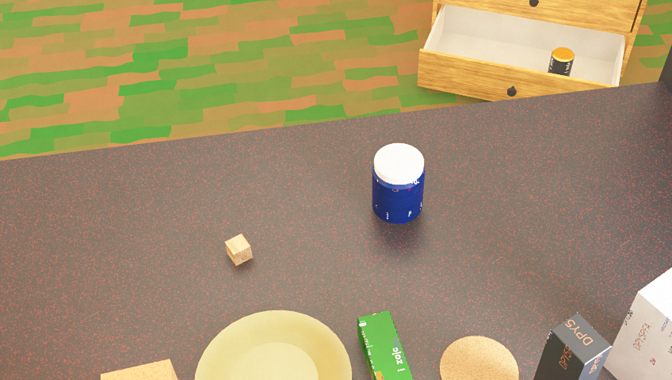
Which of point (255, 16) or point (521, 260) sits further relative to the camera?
point (255, 16)

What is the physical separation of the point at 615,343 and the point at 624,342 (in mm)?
17

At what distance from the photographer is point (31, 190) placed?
1190 millimetres

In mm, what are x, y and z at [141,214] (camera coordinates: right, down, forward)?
(-292, 36, 1151)

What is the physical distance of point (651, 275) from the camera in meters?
1.051

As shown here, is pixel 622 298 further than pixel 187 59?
No

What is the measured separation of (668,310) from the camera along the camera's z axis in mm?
820

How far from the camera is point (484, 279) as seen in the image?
3.458 feet

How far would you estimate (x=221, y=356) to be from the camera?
0.977 metres

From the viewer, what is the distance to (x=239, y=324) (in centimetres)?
100.4

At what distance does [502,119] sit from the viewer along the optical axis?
126.1 cm

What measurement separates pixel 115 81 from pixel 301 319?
1654mm

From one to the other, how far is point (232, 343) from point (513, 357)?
0.358m

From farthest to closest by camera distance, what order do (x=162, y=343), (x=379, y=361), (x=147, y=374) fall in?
(x=162, y=343)
(x=379, y=361)
(x=147, y=374)

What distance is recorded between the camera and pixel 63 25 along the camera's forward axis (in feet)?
8.649

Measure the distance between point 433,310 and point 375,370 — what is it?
14.2 cm

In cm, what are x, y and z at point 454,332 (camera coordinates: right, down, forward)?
(15.5, 18.6, 100.2)
